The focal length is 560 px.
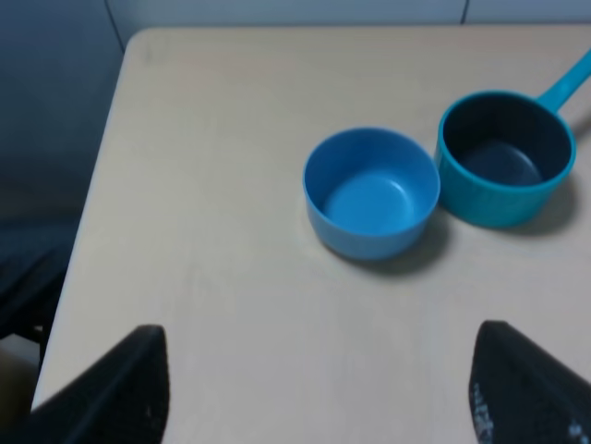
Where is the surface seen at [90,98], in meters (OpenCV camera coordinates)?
(-0.266, -0.161, 0.717)

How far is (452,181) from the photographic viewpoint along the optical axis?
0.467 m

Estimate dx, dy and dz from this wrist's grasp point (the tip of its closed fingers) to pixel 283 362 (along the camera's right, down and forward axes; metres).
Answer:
(-0.017, 0.074, 0.303)

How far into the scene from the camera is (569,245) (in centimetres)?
48.2

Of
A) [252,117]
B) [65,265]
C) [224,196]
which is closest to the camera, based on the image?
[224,196]

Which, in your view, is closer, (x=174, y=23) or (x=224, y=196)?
(x=224, y=196)

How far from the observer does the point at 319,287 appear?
461 millimetres

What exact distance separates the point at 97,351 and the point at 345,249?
0.208m

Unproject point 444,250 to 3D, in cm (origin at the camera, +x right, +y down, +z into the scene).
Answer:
(12.3, 2.1, 48.0)

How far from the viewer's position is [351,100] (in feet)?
1.888

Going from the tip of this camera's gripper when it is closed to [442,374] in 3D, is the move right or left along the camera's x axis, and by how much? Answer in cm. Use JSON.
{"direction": "right", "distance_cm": 10.3}

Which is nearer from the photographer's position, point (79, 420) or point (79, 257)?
point (79, 420)

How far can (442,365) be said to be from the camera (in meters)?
0.425

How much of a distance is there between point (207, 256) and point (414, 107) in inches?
10.24

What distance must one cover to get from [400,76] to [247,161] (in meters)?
0.192

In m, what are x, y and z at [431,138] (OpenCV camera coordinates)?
(0.128, -0.085, 0.548)

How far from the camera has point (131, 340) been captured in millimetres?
110

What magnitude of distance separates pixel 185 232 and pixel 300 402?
178mm

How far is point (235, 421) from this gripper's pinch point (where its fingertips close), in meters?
0.304

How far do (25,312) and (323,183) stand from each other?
1.481 ft

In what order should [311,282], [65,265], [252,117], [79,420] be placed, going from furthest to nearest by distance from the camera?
[65,265], [252,117], [311,282], [79,420]

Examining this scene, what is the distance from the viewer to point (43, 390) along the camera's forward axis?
0.414 m

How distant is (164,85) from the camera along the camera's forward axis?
589mm

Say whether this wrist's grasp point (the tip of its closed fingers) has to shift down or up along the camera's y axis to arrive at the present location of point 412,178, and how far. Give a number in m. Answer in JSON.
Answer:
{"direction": "up", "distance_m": 0.071}

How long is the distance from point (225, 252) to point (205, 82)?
0.681ft

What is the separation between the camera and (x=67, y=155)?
80.3 centimetres

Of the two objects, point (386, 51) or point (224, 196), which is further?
point (386, 51)
